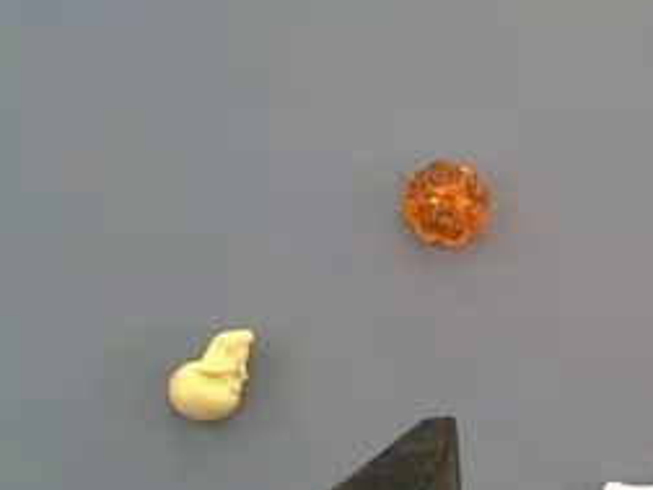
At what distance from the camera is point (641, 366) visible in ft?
0.720

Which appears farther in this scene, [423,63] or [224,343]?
[423,63]

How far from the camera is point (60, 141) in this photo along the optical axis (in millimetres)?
240

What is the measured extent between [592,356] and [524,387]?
0.021 meters

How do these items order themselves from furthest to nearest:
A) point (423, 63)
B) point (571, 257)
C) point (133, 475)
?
1. point (423, 63)
2. point (571, 257)
3. point (133, 475)

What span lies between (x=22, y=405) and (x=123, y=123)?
7.7cm

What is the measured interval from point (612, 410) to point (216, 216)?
0.385 feet

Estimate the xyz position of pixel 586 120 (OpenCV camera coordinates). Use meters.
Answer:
(0.078, -0.038, 0.245)

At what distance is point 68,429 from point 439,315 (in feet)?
0.308

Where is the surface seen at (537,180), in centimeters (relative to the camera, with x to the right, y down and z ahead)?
(6.1, -1.9, 23.8)

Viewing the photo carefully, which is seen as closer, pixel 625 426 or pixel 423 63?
pixel 625 426

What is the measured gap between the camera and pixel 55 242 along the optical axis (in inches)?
9.05

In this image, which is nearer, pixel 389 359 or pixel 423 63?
pixel 389 359

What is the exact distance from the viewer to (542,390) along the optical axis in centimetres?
21.7

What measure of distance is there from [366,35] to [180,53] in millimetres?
52

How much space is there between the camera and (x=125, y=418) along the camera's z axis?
0.704 feet

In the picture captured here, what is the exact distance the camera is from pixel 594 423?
0.214 meters

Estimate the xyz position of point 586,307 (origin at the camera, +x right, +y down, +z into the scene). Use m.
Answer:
(0.072, 0.017, 0.225)

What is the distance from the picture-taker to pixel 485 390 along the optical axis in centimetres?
21.7

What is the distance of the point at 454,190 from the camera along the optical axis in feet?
0.747

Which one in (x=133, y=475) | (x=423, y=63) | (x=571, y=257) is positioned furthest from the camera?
(x=423, y=63)

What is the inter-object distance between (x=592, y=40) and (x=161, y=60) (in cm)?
12.6

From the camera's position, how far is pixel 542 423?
8.42 inches
